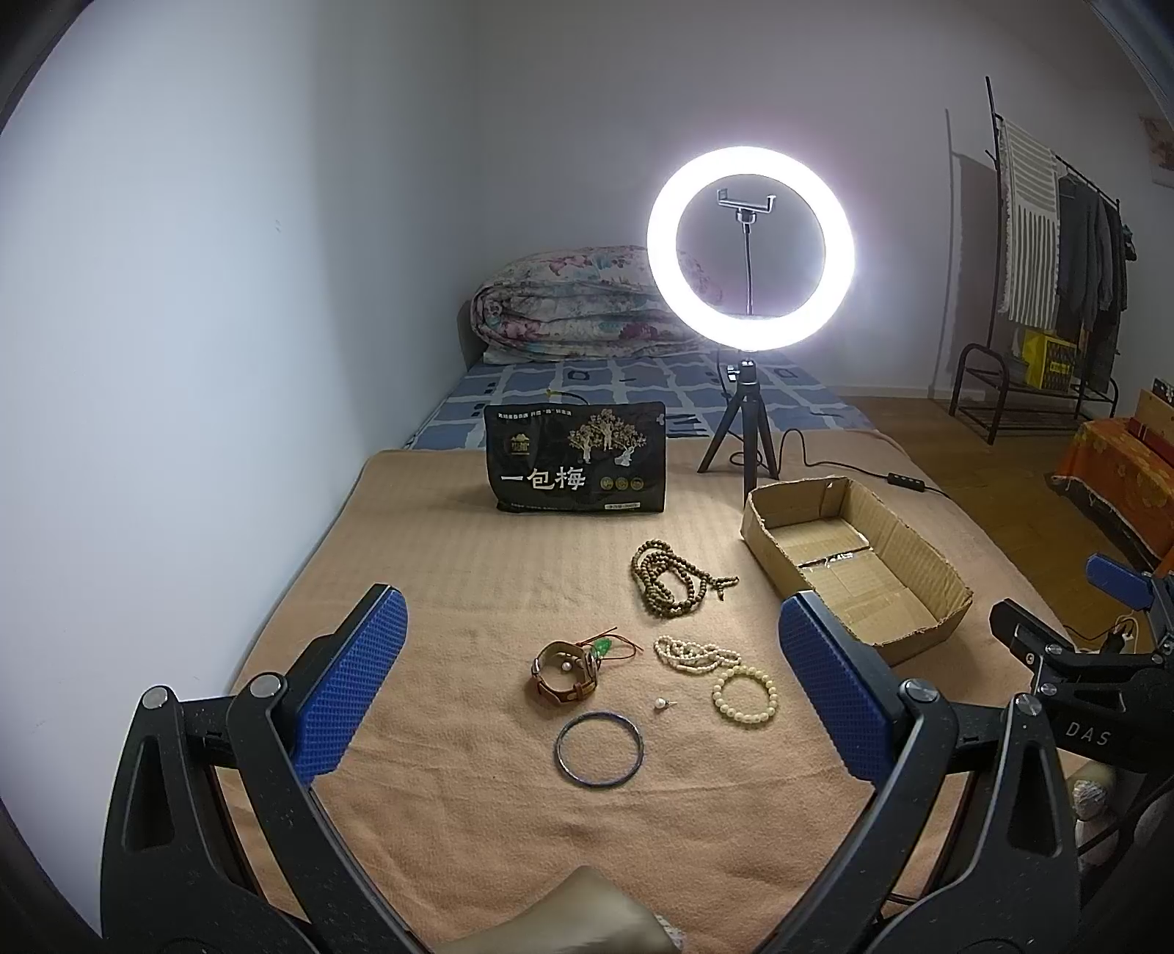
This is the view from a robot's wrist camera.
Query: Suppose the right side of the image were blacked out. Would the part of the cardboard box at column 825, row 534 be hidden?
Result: Yes
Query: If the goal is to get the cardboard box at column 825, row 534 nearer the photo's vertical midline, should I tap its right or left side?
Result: Right
